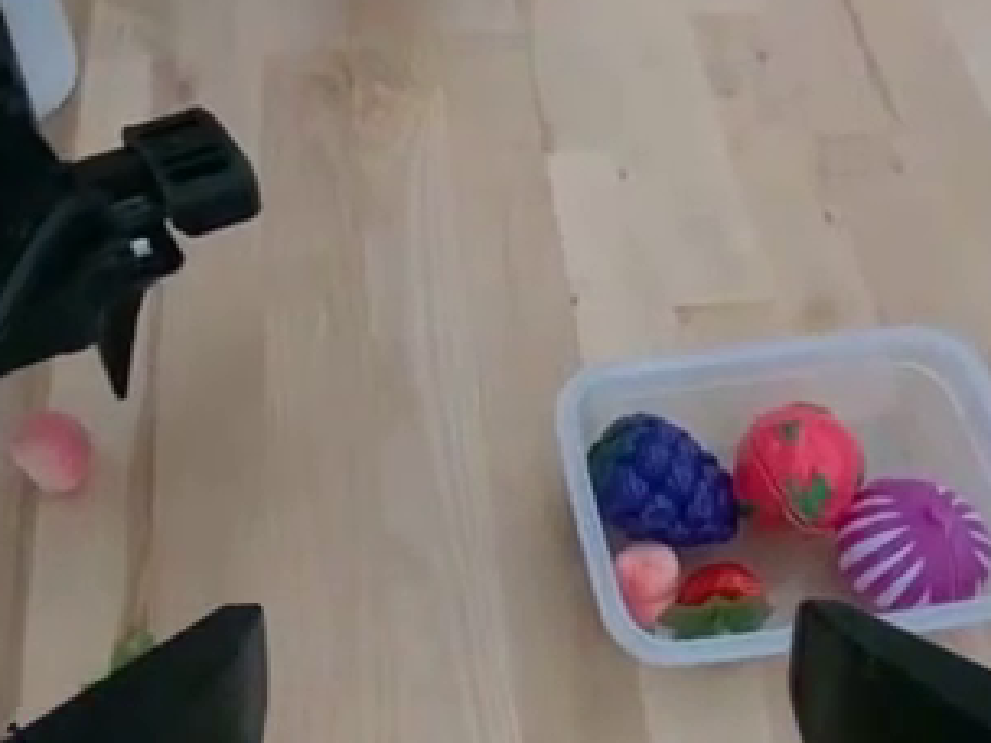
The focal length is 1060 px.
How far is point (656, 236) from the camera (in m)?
0.507
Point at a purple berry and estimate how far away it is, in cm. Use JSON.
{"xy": [663, 477], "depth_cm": 39.7}
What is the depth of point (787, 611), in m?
0.409
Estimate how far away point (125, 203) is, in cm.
36.1
